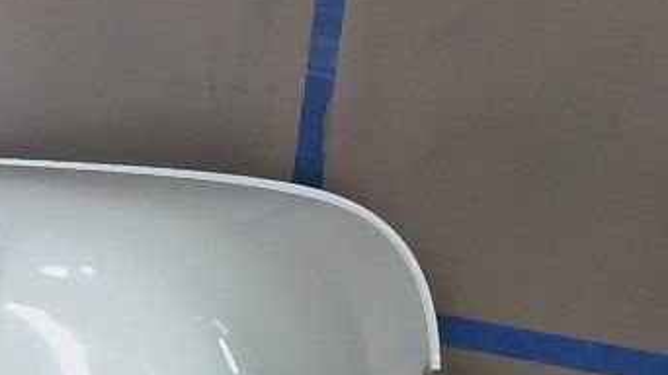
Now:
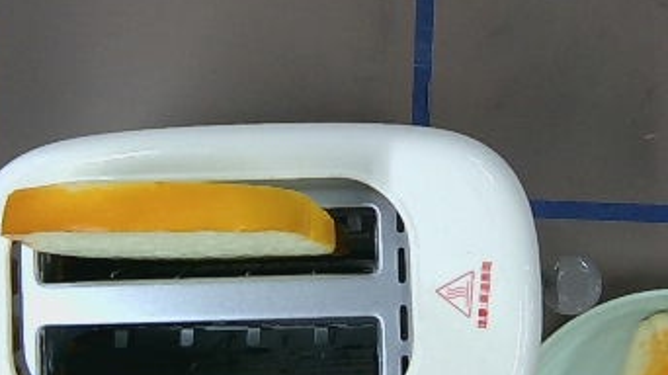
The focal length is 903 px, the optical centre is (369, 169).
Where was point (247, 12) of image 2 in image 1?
out of view
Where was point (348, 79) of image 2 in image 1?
[201, 85]
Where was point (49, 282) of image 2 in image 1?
out of view
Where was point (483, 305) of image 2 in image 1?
out of view
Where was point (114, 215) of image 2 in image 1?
out of view
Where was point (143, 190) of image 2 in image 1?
out of view
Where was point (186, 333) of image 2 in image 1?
out of view
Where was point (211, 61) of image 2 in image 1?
out of view
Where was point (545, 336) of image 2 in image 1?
out of view
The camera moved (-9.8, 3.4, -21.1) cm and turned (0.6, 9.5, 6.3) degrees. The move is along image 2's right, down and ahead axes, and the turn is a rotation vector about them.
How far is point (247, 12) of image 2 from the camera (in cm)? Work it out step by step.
Same point in image 1: out of view, so can't triangulate
Depth by eye ≈ 50.4 cm
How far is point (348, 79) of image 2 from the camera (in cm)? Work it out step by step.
Same point in image 1: (201, 85)
Lens distortion: small
Without the rotation = (201, 85) rotated by (-0.6, -9.5, -6.3) degrees = (32, 119)
Parallax in x = 32 - 348 = -316 px
Pixels from centre = 32 - 369 = -337 px
Depth = (focal length × move right - pixels from centre × move ahead) / parallax = (903 × (-9.8) - (-337) × (-21.1)) / (-316) = (-8849.4 - 7110.7) / (-316) = -15960.1 / (-316) = 50.5 cm
